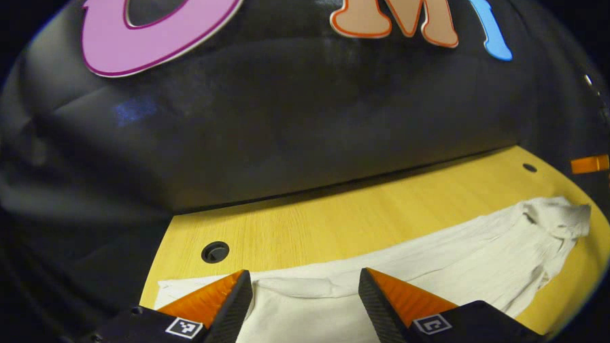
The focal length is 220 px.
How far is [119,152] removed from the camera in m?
0.25

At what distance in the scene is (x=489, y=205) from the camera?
0.30 m

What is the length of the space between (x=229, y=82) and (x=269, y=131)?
0.09 meters

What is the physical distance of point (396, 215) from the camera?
0.32m

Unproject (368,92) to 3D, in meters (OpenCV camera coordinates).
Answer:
(0.085, -0.120, 0.266)

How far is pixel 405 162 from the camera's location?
36.7 cm

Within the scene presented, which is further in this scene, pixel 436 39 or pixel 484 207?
pixel 484 207

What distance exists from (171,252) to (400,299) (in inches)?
14.92

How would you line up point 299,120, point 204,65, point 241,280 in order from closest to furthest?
point 241,280, point 204,65, point 299,120

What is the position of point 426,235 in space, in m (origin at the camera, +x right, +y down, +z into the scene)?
(0.182, 0.106, 0.278)

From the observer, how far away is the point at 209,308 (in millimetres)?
85

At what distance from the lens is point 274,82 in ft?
0.77

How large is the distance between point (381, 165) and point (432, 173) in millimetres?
151

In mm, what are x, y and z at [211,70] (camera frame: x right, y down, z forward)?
(-106, -133, 209)

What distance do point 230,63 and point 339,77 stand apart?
130 millimetres

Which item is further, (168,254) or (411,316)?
(168,254)

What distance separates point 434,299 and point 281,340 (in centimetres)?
18.1

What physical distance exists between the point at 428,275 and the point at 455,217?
5.68 inches

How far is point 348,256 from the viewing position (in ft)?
0.88

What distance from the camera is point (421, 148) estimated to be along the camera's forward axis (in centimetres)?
34.9

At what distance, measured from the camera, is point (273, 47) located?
0.671 ft

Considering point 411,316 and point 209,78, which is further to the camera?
point 209,78

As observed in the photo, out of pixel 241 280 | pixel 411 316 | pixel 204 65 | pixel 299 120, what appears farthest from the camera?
pixel 299 120
